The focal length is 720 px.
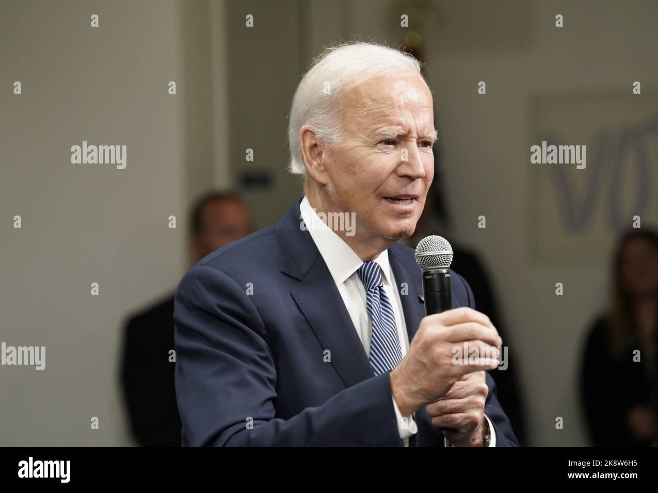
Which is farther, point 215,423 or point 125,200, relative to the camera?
point 125,200

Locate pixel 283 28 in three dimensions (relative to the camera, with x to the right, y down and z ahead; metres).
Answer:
(-0.18, -0.86, 2.84)

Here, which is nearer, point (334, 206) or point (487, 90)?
point (334, 206)

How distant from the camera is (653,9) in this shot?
284 cm

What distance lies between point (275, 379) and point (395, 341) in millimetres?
334

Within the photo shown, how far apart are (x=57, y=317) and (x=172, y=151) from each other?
33.0 inches

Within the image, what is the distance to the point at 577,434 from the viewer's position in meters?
2.73

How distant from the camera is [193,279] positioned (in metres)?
1.84

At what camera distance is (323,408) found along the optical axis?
160 centimetres

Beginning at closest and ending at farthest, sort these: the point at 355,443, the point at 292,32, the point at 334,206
the point at 355,443
the point at 334,206
the point at 292,32

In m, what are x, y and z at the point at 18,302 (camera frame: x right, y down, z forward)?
(-1.26, 0.23, 2.93)

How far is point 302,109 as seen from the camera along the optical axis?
6.70 feet

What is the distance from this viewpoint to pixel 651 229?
277cm

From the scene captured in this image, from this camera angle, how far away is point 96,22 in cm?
305

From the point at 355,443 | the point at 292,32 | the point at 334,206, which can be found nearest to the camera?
the point at 355,443

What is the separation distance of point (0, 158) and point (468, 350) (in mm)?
2342

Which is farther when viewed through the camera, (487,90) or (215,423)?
(487,90)

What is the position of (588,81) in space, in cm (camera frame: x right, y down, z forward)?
(105, -67, 294)

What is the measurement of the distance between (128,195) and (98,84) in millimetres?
486

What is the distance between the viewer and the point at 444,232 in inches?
111

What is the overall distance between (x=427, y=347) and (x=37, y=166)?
2176 mm

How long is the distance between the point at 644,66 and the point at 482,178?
0.77 m

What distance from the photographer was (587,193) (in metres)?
2.86
